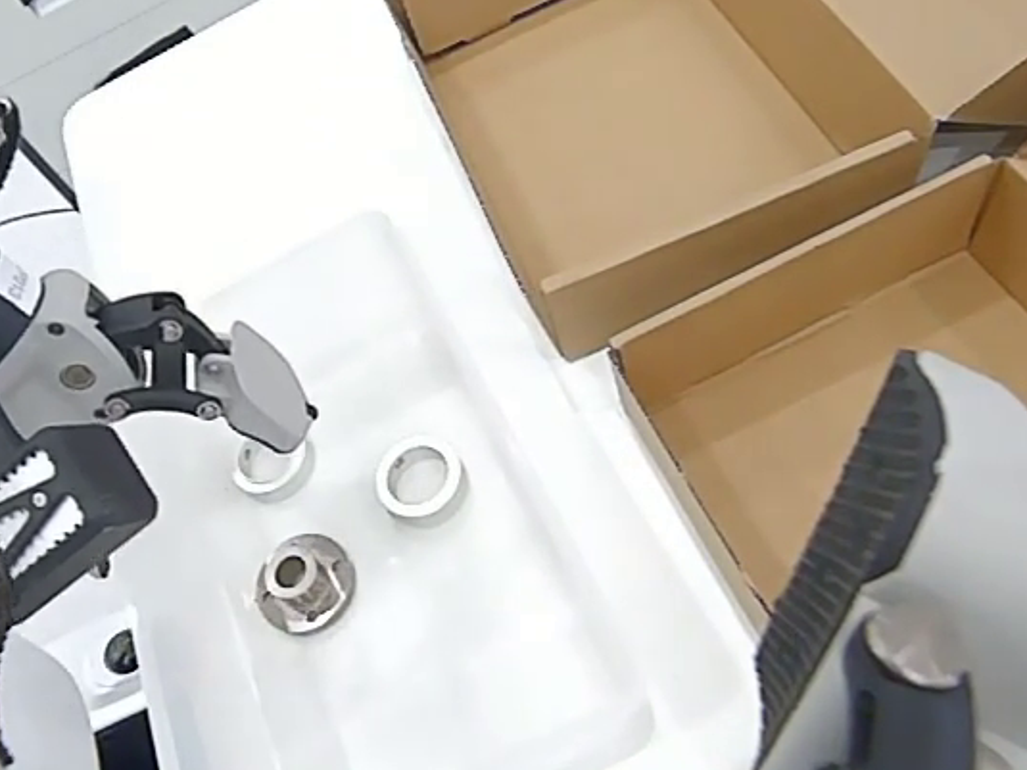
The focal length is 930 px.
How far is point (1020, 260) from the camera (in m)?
0.456
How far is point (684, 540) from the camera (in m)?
0.462
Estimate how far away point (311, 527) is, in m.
0.531
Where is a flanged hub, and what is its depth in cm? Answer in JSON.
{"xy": [302, 582], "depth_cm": 48.5}
